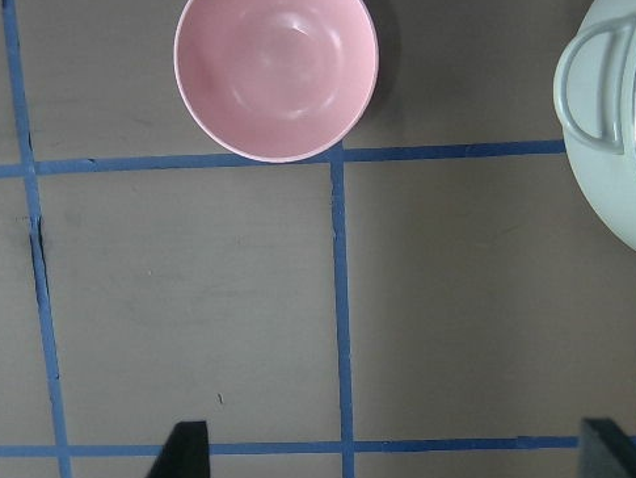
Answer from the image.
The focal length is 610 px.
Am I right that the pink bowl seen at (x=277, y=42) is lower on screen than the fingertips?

No.

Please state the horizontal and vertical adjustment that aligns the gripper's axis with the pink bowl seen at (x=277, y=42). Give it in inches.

2.4 in left; 6.0 in up.

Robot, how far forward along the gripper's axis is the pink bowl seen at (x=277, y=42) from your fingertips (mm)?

Approximately 296 mm.

